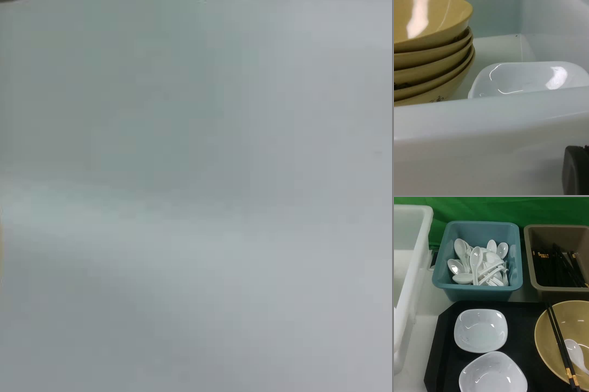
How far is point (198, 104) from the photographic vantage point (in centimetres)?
50.7

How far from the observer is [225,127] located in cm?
49.4

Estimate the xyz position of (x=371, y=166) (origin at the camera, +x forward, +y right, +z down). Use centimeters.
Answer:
(49.9, 8.3, -1.4)

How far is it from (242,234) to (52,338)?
11.4 cm

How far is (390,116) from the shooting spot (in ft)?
1.813

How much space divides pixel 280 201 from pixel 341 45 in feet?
0.639

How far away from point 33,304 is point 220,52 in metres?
0.260

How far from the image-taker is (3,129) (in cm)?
44.1

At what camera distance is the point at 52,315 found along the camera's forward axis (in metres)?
0.345

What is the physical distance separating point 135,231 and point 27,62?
0.464ft

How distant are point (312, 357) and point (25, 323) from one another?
0.341 ft

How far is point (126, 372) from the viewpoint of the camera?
0.332m

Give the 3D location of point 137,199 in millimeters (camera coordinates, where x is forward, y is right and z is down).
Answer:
(423, -24, 1)

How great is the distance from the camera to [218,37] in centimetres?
58.3

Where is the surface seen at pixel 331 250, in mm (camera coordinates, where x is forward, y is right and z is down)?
(429, 56, 23)

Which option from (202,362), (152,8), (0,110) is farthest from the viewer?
(152,8)

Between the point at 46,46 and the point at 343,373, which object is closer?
the point at 343,373

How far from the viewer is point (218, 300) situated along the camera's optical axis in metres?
0.379

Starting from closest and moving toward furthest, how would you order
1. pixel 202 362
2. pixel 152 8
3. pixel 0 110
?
pixel 202 362 → pixel 0 110 → pixel 152 8

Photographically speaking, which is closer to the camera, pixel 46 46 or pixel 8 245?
pixel 8 245

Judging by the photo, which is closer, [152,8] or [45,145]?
[45,145]

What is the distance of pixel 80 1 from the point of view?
57.9cm
